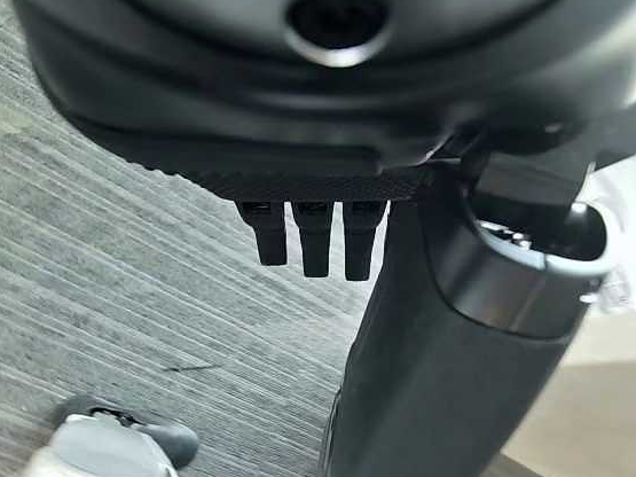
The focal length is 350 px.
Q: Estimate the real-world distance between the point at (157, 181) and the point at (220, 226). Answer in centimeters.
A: 12 cm.
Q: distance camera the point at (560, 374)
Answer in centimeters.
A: 32 cm.
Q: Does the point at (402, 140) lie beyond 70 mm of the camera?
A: No.
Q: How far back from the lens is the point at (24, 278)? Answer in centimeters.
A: 49 cm.
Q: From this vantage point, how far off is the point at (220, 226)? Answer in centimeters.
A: 61 cm.
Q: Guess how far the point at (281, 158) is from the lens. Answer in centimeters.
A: 6 cm.
